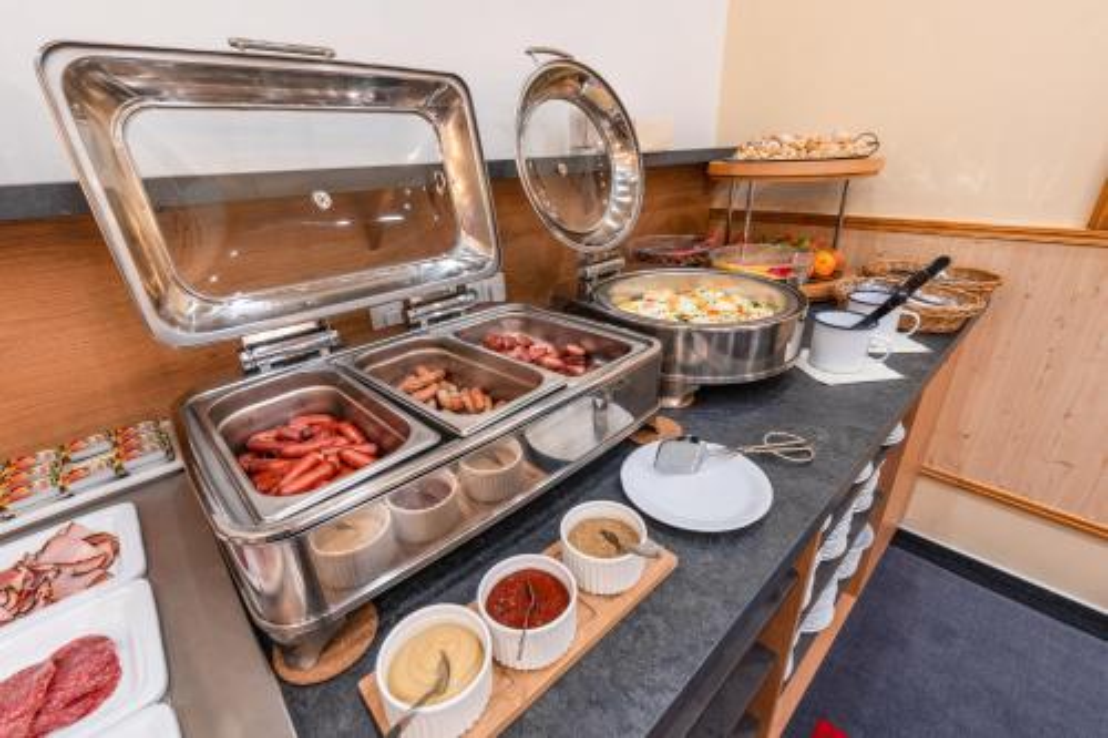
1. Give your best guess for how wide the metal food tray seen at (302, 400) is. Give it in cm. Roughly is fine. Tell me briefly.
17 centimetres wide.
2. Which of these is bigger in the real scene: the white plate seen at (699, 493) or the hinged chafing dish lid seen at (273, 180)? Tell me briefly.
The hinged chafing dish lid comes out bigger.
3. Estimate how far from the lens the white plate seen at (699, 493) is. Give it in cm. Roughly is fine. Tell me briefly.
The white plate seen at (699, 493) sits about 72 centimetres away.
